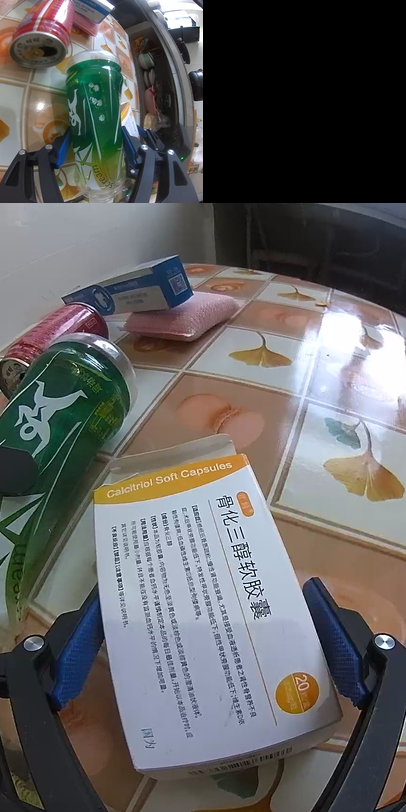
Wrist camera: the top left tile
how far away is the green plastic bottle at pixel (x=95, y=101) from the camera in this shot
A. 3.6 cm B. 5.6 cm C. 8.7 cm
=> C.
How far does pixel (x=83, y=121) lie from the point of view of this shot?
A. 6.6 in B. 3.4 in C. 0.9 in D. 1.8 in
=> B.
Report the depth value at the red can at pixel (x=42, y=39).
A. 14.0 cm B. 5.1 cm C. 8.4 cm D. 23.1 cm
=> B.
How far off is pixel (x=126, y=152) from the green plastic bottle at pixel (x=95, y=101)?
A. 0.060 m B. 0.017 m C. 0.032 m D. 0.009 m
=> A.
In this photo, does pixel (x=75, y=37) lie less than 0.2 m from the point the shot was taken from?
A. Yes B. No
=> A.
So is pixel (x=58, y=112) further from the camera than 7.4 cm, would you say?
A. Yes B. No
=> A.
